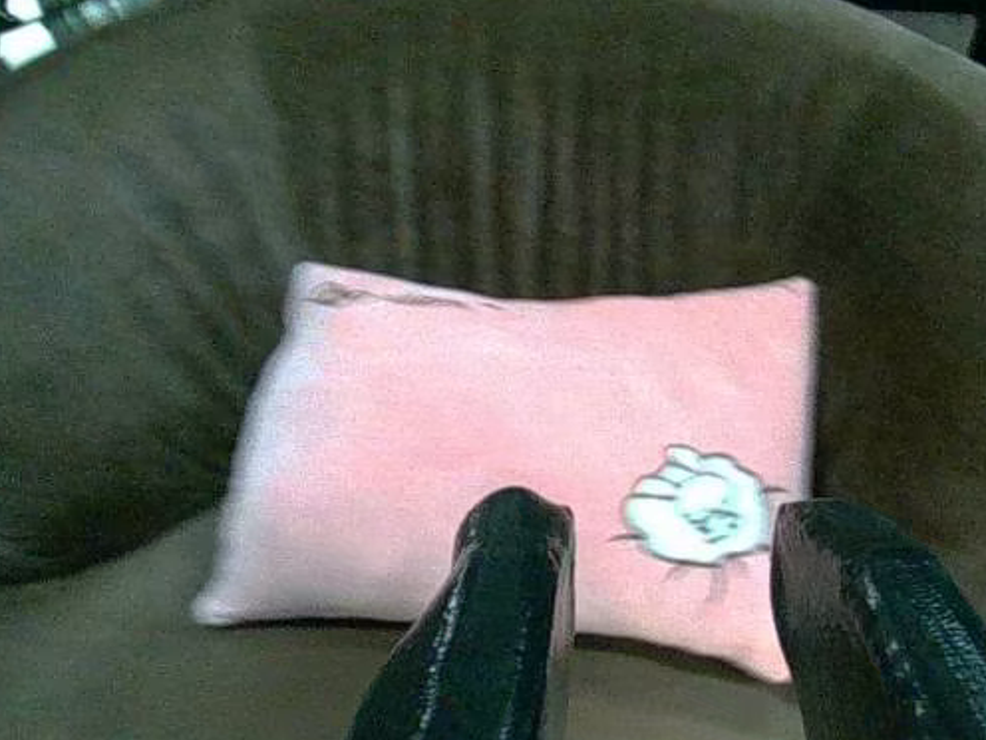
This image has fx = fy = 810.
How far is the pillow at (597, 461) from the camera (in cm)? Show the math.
Real size ≈ 36.6 cm
Edge pixels: (244, 425), (808, 483)
Size in pixels = √((808 - 244)² + (483 - 425)²) = 567 px
Depth = focal length × real size / size in pixels = 810 × 36.6 / 567 = 52.3 cm
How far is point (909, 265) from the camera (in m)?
0.499
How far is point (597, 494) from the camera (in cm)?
46.6
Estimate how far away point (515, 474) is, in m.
0.470
